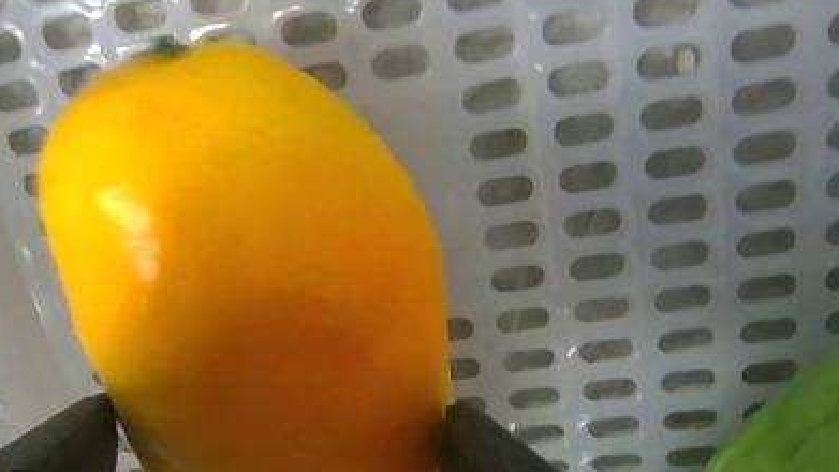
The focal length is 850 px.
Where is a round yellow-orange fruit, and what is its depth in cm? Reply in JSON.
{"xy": [247, 254], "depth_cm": 12.3}
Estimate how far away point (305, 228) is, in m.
0.12
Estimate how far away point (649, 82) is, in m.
0.15
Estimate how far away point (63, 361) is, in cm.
20.2
